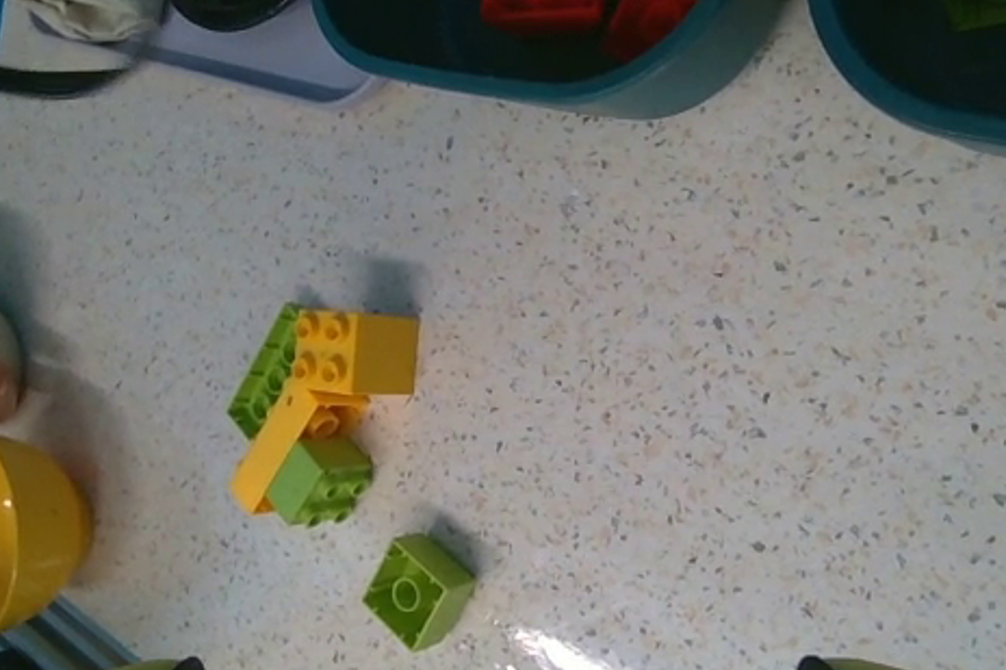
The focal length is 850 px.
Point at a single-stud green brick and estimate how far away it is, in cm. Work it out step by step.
Position in the image: (419, 593)
Edge pixels: (386, 557), (455, 626)
Size in the image = √((455 − 386)² + (626 − 557)²) = 98 px
Actual size ≈ 3.8 cm
Depth = focal length × actual size ÷ size in the image = 850 × 3.8 ÷ 98 = 33.0 cm
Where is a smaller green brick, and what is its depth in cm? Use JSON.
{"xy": [269, 371], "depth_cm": 38.7}
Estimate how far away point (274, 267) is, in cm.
40.2
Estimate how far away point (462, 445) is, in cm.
34.0
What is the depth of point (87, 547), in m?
0.477
